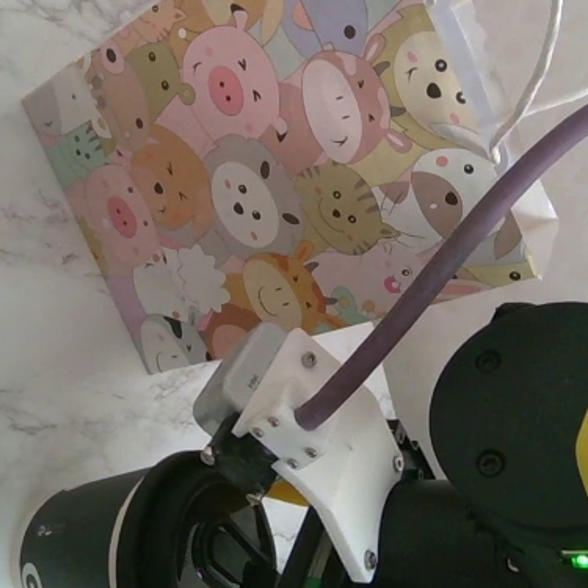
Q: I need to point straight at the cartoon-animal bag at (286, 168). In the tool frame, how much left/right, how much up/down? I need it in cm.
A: 0.5 cm right, then 5.9 cm down
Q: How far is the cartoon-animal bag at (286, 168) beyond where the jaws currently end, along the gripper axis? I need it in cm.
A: 22.7 cm
